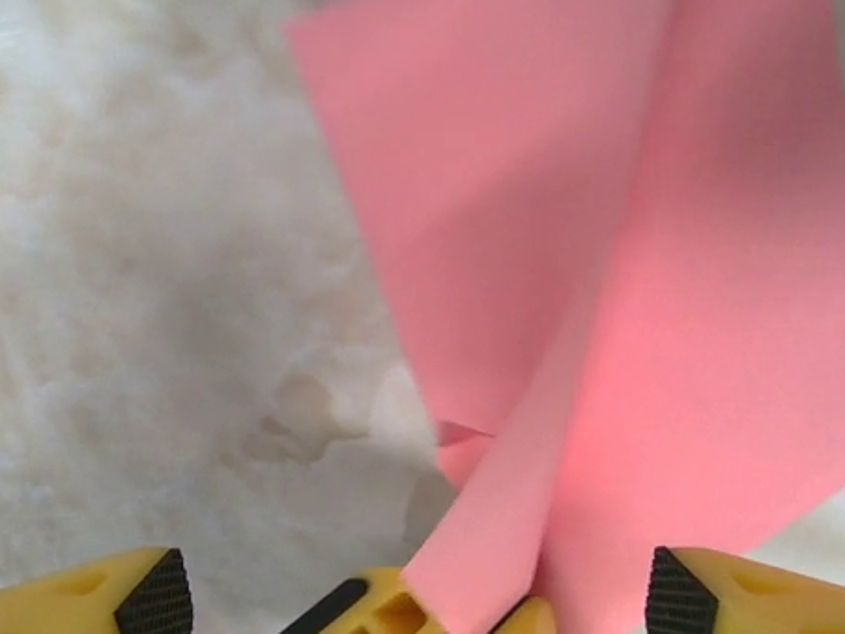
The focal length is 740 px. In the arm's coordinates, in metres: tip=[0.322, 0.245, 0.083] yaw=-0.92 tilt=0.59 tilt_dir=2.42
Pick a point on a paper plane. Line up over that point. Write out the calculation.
Paper plane: at (658, 260)
Going straight down, the gripper lands at: (622, 316)
Offset right in the image ≈ 0.004 m
Offset up in the image ≈ 0.013 m
Image right, in the arm's axes = (cos(yaw), sin(yaw)) = (cos(-0.92), sin(-0.92)) = (0.606, -0.796)
Image up, in the arm's axes = (-sin(yaw), cos(yaw)) = (0.796, 0.606)
Move = offset right × image right + offset up × image up = 0.004 × (0.606, -0.796) + 0.013 × (0.796, 0.606) = (0.013, 0.005) m
New position = tip + move = (0.322, 0.245) + (0.013, 0.005) = (0.335, 0.250) m
Length of the move = √(0.013² + 0.005²) = 0.014 m
Lined up before the move (within 0.02 m)? 0.014 < 0.02, so yes
